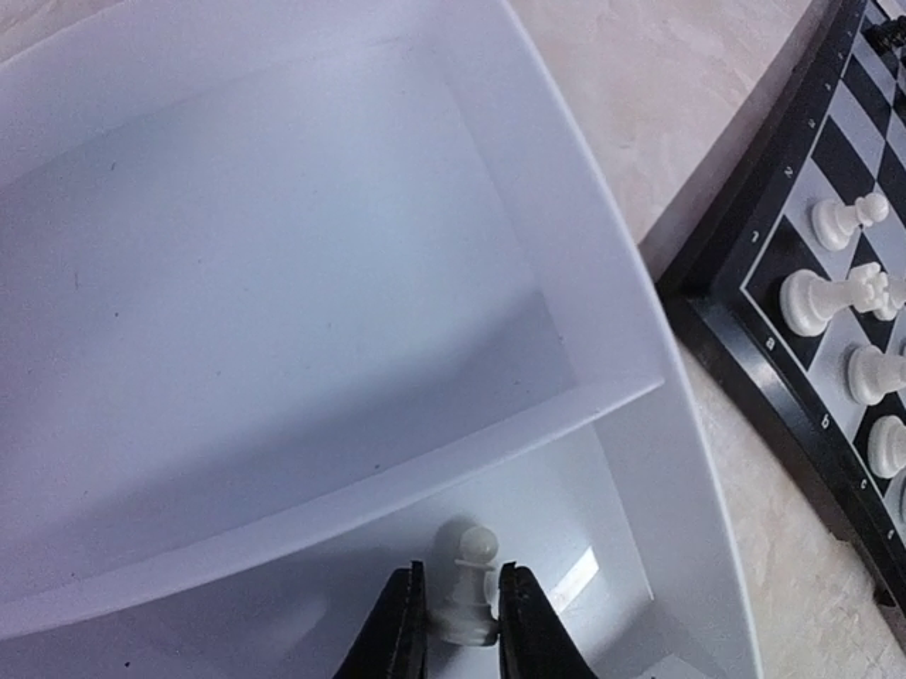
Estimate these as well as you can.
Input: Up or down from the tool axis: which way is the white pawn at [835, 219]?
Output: Up
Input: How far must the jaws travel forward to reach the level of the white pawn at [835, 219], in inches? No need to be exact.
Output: 2 in
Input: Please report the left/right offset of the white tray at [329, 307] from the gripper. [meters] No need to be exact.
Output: Left: 0.03 m
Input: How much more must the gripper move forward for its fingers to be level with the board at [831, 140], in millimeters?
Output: 82 mm
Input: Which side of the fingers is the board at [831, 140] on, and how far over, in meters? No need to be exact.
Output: Right: 0.13 m
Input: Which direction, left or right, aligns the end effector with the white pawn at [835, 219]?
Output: Right
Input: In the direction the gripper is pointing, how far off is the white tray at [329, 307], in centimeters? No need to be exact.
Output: 3 cm
